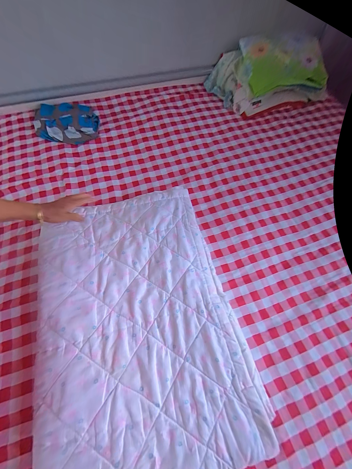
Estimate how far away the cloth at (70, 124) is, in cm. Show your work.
Edge pixels: (34, 118), (99, 126)
Actual size: about 28.6 cm
Size in the image = sqrt((99 - 34)^2 + (126 - 118)^2) = 65 px
Focal length: about 170 px
Depth = focal length * actual size / size in the image = 170 * 28.6 / 65 = 74.8 cm
